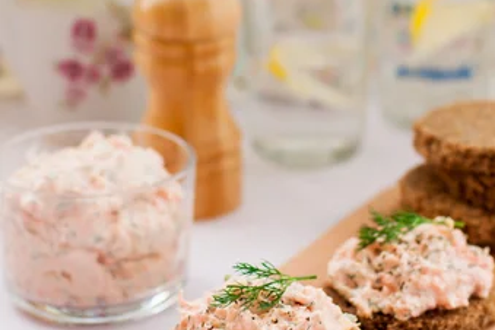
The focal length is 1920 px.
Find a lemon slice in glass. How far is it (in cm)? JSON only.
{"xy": [449, 16], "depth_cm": 102.3}
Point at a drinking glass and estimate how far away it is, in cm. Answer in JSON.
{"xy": [307, 38], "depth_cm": 99.3}
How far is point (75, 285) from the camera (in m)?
0.830
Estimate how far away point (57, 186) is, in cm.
82.4
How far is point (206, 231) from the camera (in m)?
0.936
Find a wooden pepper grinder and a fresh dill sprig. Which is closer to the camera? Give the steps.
Wooden pepper grinder: pixel (192, 70), depth ≈ 92.3 cm
Fresh dill sprig: pixel (257, 289), depth ≈ 76.5 cm
Comparison: 76.5 < 92.3
Closer to the camera: fresh dill sprig
